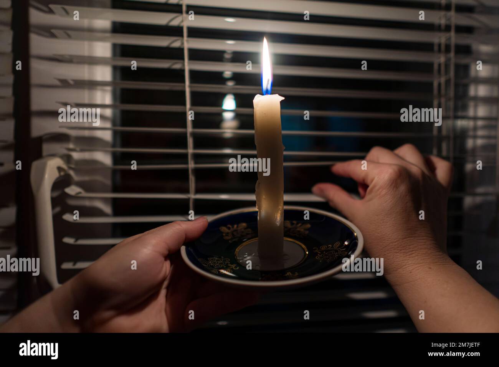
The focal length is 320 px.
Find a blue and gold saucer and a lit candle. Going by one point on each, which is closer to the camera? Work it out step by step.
Blue and gold saucer: at (300, 248), depth ≈ 27.7 cm
Lit candle: at (275, 177), depth ≈ 24.1 cm
Compare the depths: 24.1 < 27.7
Closer to the camera: lit candle
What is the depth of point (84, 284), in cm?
27.6
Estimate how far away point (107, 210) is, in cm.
39.6
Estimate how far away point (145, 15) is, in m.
0.363
